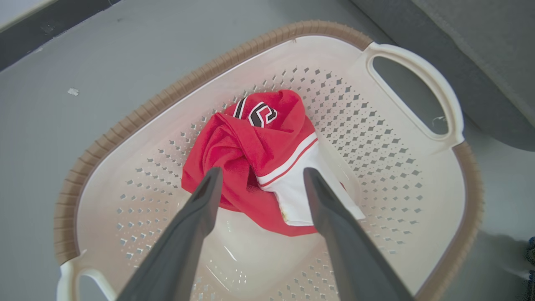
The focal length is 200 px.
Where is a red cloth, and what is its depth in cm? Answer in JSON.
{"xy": [248, 142], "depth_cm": 16.8}
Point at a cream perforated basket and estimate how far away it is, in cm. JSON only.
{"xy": [411, 180], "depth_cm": 18.2}
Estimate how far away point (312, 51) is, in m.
0.19
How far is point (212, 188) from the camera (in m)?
0.09
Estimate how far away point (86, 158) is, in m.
0.14
